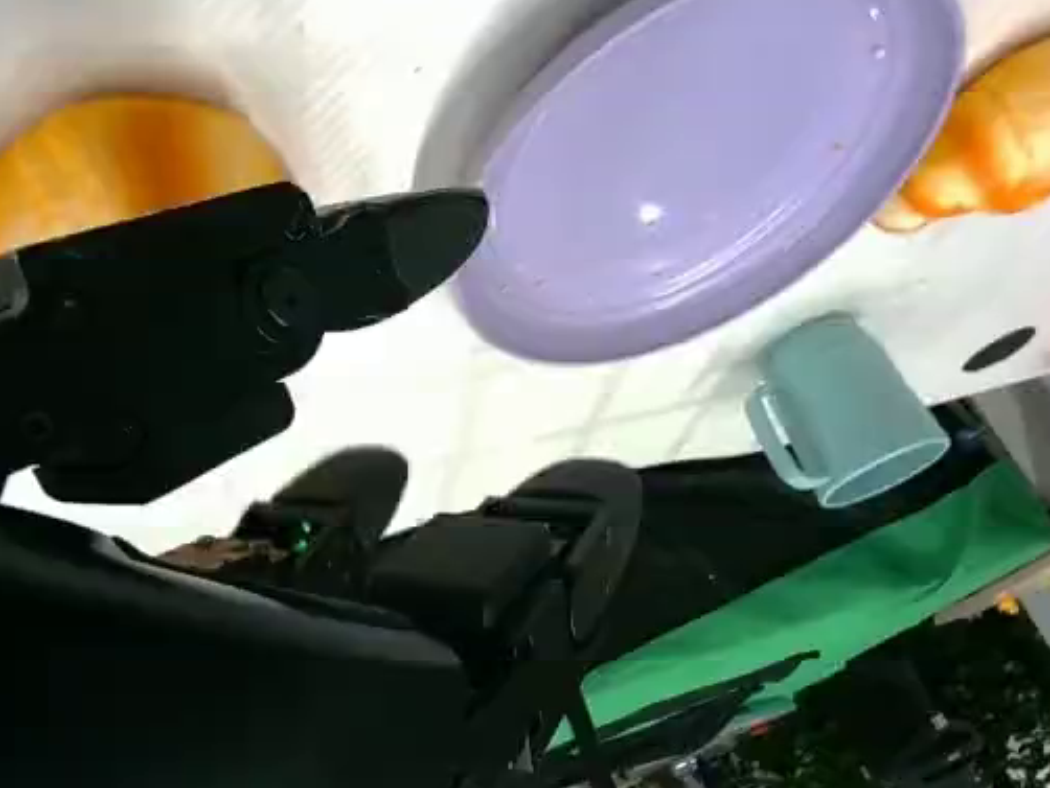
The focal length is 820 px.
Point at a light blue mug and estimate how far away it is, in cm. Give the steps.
Position in the image: (833, 396)
Endpoints: (779, 338), (887, 490)
Span in the image = sqrt((887 - 779)^2 + (490 - 338)^2) = 186 px
Physical span ≈ 11.2 cm
Depth = focal length * physical span / span in the image = 820 * 11.2 / 186 = 49.4 cm
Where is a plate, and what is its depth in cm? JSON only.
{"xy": [726, 126], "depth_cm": 30.7}
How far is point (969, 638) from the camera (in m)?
3.411
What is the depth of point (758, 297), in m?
0.380
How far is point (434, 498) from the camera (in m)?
0.527
